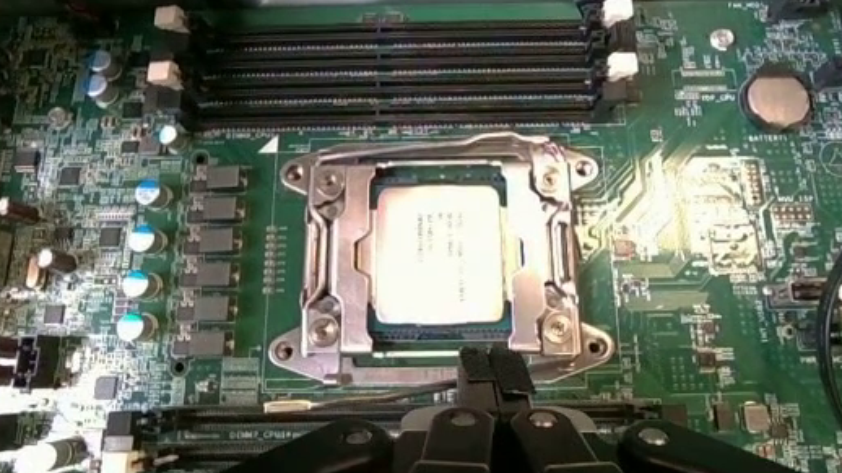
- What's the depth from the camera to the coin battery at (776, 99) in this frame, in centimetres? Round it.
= 21
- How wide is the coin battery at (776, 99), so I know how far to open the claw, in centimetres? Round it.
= 2
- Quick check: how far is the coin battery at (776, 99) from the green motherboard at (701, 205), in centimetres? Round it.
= 4
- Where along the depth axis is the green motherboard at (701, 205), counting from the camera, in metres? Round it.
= 0.21
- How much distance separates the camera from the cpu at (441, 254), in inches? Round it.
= 8
